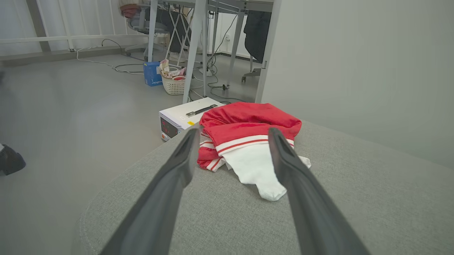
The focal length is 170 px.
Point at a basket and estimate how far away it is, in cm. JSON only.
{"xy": [174, 86], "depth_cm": 143.2}
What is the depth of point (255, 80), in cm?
209.9
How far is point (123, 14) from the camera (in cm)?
211.1
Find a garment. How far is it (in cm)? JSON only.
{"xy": [245, 152], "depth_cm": 29.9}
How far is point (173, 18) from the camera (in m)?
2.193
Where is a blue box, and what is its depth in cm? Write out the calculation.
Position in the image: (153, 79)
Opposite edges: (150, 62), (154, 85)
Span in pixels = sqrt((154 - 150)^2 + (85 - 62)^2) = 23 px
Real span ≈ 20.9 cm
Depth = focal length * real span / span in pixels = 170 * 20.9 / 23 = 154.5 cm
